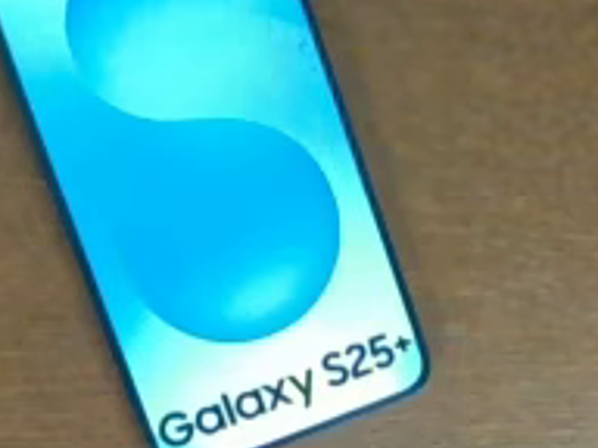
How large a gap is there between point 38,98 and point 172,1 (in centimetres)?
4.1

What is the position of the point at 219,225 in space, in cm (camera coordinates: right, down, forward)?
(-2.0, 0.1, 25.6)

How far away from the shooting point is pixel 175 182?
25.5cm

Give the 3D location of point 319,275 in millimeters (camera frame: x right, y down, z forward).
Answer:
(5, 14, 259)

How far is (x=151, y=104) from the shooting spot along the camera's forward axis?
10.03 inches

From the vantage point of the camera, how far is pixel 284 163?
0.259 m

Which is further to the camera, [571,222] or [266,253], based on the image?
[571,222]

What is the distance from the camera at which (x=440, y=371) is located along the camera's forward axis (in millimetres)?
273

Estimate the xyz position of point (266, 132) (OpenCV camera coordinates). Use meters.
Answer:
(-0.008, -0.022, 0.259)

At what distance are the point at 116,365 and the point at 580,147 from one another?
0.139m

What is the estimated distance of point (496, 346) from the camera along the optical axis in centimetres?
27.6

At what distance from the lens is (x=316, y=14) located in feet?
0.896

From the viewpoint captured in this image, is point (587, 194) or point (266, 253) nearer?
point (266, 253)

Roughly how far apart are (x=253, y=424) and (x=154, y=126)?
0.079 metres

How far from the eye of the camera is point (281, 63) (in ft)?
0.854

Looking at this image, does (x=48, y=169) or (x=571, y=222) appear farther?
(x=571, y=222)

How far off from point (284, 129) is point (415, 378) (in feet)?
0.236

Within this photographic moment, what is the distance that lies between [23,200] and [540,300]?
0.140 metres

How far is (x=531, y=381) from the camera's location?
277 millimetres

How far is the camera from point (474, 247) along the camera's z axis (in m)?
0.277
